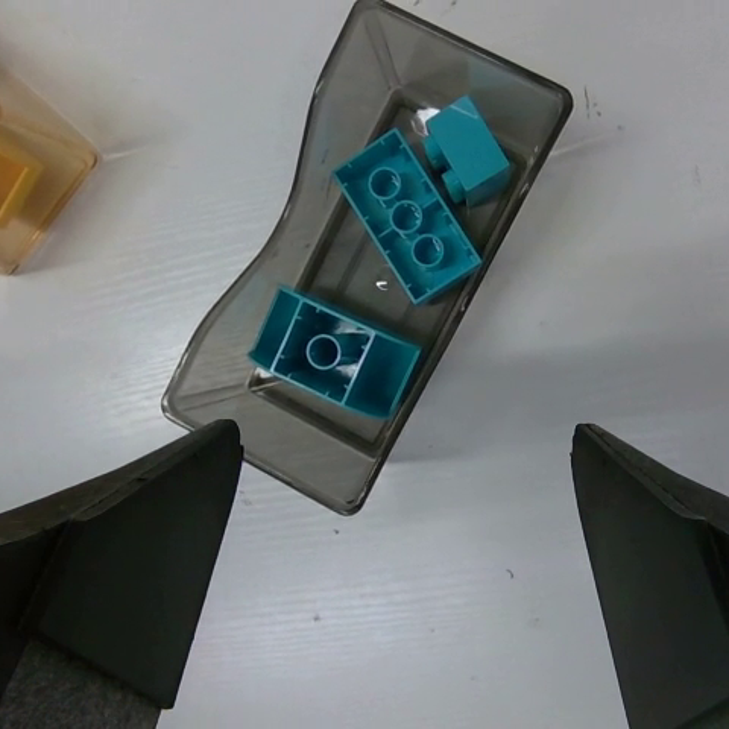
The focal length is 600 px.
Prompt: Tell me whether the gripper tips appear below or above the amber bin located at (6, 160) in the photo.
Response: Below.

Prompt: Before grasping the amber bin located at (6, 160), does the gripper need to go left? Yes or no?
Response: Yes.

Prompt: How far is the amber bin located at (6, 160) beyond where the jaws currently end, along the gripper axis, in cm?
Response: 12.4cm.

